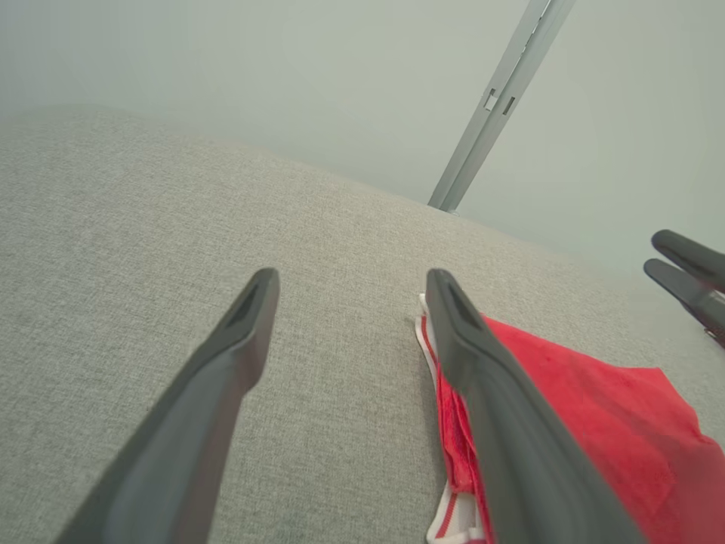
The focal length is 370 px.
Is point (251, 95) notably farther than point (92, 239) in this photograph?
Yes

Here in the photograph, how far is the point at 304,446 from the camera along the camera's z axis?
7.32 inches

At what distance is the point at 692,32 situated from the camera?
644mm

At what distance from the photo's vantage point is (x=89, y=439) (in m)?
0.154

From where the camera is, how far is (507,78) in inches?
27.10

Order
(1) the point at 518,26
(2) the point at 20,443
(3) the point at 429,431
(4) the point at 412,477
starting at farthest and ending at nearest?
(1) the point at 518,26 > (3) the point at 429,431 > (4) the point at 412,477 > (2) the point at 20,443

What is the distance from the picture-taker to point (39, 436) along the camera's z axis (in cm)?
14.8

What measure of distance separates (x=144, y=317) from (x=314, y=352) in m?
0.100

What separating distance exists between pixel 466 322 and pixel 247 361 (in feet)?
0.166

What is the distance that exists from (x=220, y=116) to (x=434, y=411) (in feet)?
2.337

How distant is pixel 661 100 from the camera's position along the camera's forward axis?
71.5cm

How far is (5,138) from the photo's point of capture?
29.2 cm

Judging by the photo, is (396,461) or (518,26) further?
(518,26)

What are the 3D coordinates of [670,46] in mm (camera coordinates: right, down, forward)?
(562, -412, 659)

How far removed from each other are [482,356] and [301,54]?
2.374ft

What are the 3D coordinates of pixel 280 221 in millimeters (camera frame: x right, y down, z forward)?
(-72, -45, 318)

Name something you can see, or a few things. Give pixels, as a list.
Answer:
- garment (613, 424)

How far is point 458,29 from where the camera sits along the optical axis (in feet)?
2.086
